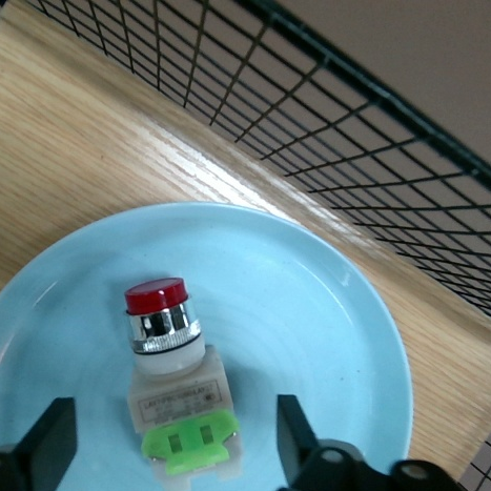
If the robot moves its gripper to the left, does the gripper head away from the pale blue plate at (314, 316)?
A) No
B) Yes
B
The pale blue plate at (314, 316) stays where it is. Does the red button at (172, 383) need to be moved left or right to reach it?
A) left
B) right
B
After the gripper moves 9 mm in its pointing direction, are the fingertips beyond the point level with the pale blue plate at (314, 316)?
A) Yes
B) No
B
